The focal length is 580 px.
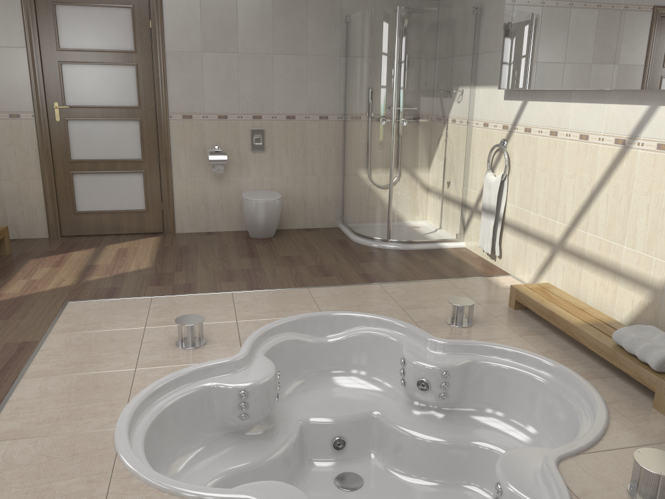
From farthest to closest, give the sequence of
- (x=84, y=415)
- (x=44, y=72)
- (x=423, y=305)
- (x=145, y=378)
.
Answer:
(x=44, y=72), (x=423, y=305), (x=145, y=378), (x=84, y=415)

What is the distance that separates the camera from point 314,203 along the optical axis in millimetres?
5468

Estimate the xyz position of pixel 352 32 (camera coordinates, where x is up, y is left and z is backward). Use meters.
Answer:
(1.84, -0.17, -4.89)

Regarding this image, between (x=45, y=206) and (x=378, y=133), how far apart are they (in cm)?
290

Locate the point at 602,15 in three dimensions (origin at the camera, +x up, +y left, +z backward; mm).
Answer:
(1224, -1414, -3011)

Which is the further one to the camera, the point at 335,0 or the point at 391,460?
the point at 335,0

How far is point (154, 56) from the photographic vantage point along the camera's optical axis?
4822 millimetres

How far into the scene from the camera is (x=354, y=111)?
4.96m

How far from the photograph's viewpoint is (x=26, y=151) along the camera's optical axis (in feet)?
15.8

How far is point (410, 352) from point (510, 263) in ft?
5.04

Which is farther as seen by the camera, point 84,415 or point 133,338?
point 133,338

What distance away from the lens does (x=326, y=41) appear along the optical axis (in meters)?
5.10

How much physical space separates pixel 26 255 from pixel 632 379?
4.24 meters

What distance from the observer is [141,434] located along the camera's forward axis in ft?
7.48

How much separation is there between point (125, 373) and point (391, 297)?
171 cm

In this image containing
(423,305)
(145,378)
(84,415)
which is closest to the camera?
(84,415)

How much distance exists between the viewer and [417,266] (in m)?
4.38

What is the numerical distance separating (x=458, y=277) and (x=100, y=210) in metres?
3.14

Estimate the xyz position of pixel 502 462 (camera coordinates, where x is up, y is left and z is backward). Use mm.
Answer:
(-791, -630, -2136)

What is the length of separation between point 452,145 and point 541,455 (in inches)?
118

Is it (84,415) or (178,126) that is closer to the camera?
(84,415)

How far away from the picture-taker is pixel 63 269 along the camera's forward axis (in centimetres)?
417

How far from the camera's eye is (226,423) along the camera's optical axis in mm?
2728
